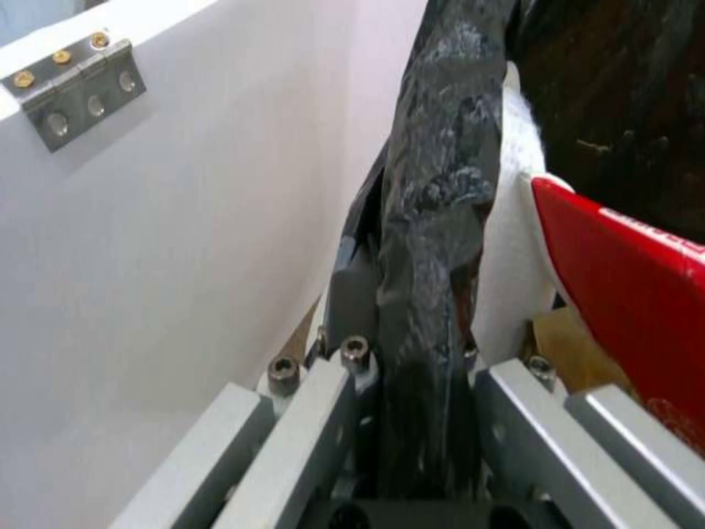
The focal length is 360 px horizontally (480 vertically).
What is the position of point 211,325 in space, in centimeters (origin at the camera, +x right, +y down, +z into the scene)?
(-11.9, 3.9, 30.3)

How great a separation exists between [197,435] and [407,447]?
48mm

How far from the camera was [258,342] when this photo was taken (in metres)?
0.42

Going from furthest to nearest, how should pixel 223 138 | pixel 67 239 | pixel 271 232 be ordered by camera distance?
pixel 271 232 → pixel 223 138 → pixel 67 239

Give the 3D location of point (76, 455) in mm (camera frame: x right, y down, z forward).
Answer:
(-171, 89, 221)

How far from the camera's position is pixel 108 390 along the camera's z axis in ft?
0.72

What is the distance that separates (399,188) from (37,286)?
0.517ft

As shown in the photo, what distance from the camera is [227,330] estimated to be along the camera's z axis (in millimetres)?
331

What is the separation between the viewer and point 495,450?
0.287 feet

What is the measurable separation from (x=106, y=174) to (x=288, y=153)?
0.14 metres

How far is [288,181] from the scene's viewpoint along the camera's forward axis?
30.3 centimetres

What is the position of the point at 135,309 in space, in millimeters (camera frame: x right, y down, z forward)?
(-127, 20, 209)

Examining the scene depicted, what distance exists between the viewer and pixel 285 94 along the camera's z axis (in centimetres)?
24.6

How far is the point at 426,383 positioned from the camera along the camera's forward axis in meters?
0.09

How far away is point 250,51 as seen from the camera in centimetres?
20.3

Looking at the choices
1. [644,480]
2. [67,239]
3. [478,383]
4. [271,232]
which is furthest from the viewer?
[271,232]

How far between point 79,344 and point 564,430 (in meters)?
0.22

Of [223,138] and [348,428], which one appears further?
[223,138]

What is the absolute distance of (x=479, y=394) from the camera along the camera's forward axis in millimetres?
93

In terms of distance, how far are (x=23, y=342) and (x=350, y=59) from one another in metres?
0.25

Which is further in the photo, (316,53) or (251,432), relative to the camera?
(316,53)

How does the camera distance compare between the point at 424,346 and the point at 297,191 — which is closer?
the point at 424,346

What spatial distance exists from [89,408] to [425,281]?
221 mm
